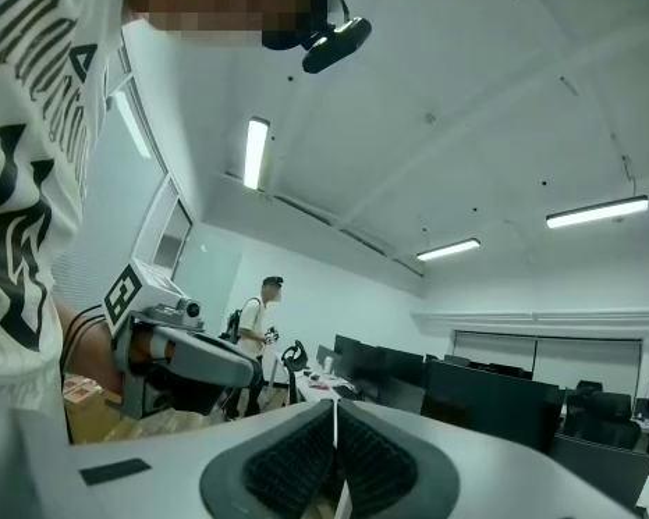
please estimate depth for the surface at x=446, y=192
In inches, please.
112.2 in
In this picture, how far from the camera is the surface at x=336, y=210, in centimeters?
435.0 cm
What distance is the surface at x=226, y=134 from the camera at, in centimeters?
302.3 cm
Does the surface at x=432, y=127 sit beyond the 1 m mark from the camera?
yes
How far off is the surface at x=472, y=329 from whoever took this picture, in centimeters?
359.0 cm
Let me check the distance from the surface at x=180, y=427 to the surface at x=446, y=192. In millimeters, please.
4371 mm
